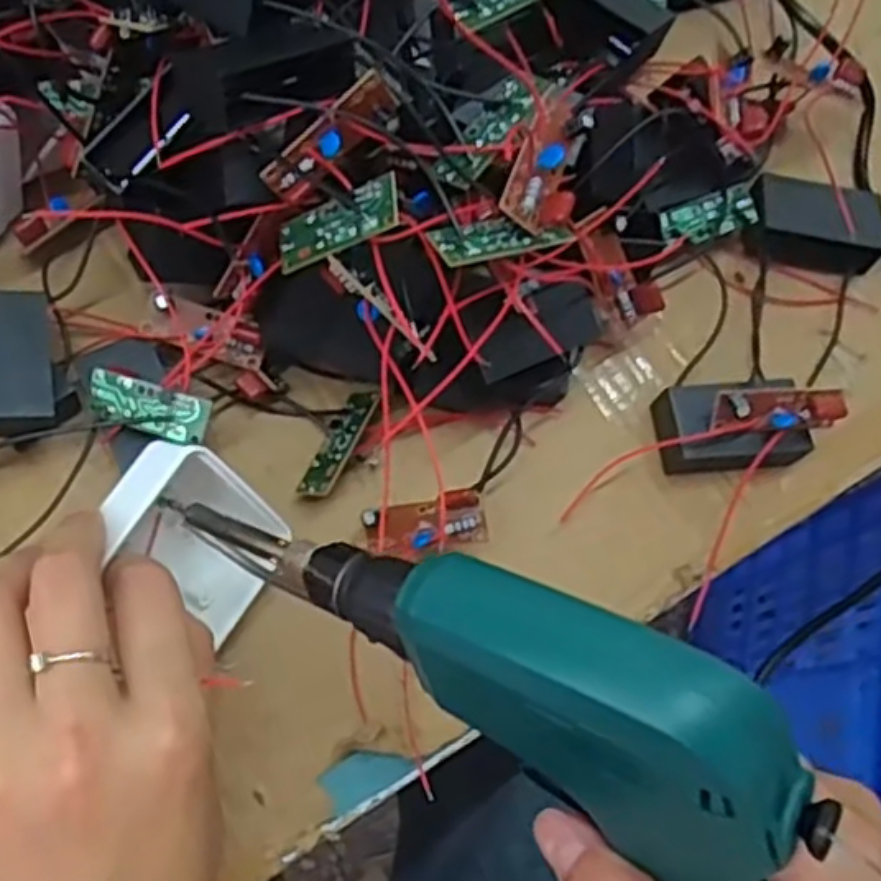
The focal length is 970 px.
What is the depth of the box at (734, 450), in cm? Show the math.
Edges: (656, 440), (806, 429)
Physical size ≈ 5.4 cm
Size in the image = sqrt((806 - 656)^2 + (440 - 429)^2) = 150 px
Depth = focal length * physical size / size in the image = 970 * 5.4 / 150 = 34.9 cm
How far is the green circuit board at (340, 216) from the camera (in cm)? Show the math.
Edges: (280, 251), (398, 196)
Physical size ≈ 3.8 cm
Size in the image = sqrt((398 - 280)^2 + (251 - 196)^2) = 130 px
Depth = focal length * physical size / size in the image = 970 * 3.8 / 130 = 28.4 cm
